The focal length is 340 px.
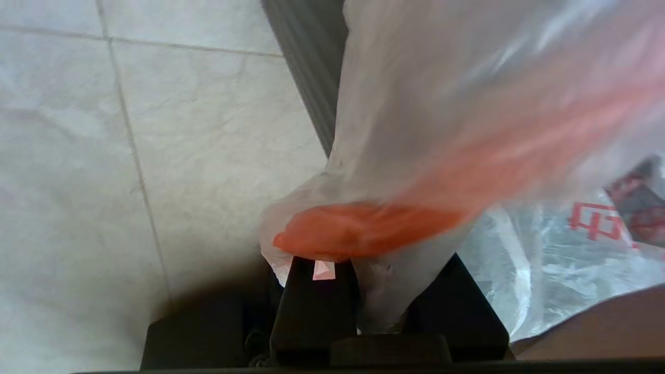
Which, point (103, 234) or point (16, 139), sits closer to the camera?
point (16, 139)

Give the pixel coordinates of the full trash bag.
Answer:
[478,132]

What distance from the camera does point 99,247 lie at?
467 mm

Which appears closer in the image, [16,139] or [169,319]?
[16,139]

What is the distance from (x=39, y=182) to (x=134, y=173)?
3.89 inches

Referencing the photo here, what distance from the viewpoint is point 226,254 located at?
0.537m

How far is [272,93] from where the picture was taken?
0.360 m

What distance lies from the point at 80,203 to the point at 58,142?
9.2 centimetres

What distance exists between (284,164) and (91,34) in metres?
0.229

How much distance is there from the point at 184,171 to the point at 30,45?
0.577ft

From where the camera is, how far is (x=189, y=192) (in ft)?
1.413

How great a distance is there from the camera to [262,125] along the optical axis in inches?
15.19

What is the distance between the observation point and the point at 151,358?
1.649ft

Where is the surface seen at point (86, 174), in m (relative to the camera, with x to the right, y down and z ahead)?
(-0.282, -0.019, 0.382)

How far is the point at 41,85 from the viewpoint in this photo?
30.8 centimetres

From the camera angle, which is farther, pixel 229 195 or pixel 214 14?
pixel 229 195

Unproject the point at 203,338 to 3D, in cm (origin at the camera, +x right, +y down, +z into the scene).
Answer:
(-18.9, 21.5, 48.9)

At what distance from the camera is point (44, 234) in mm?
430
